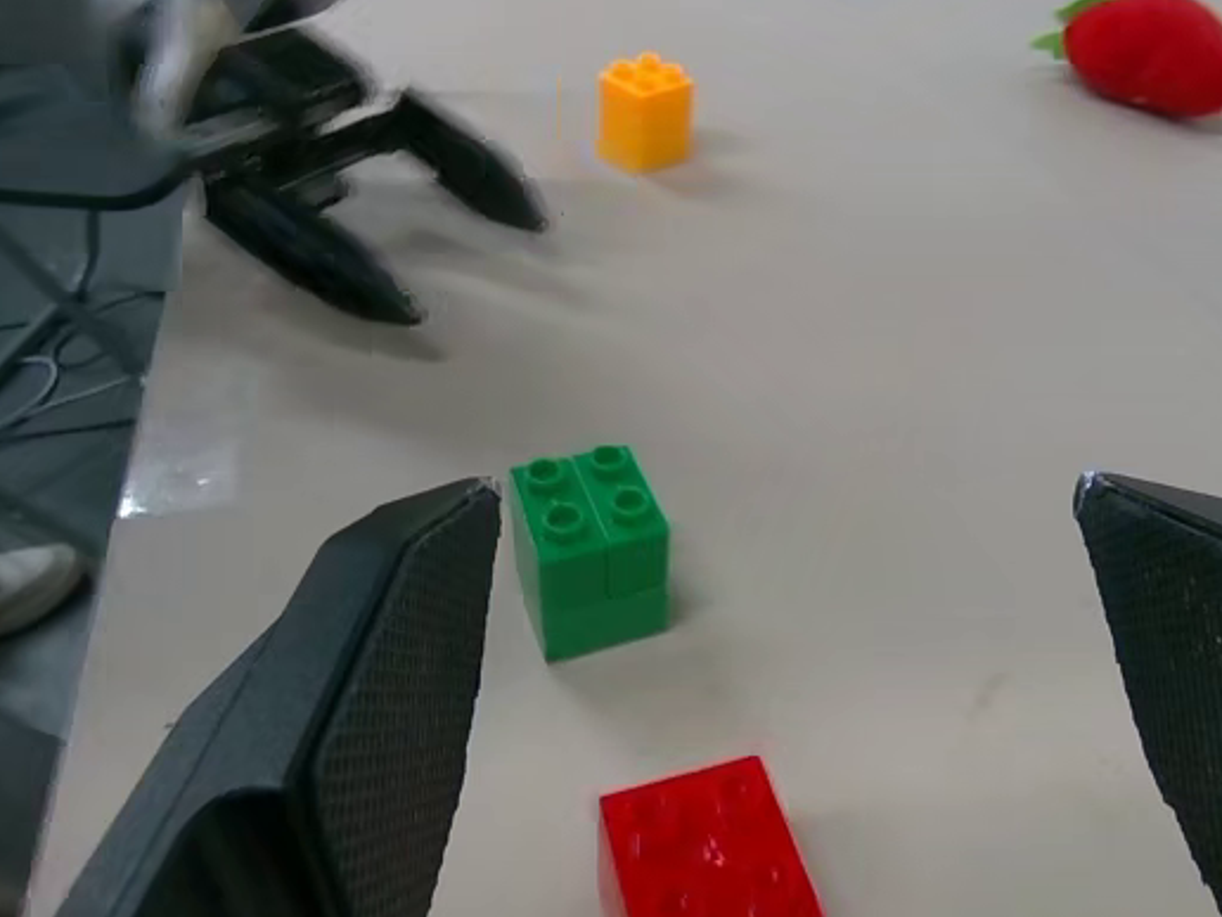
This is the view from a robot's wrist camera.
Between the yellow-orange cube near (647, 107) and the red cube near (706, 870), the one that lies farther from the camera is the yellow-orange cube.
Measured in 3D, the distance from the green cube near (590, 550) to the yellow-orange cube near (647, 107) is 24.3 cm.
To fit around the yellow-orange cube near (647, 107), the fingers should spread 4.0 cm.
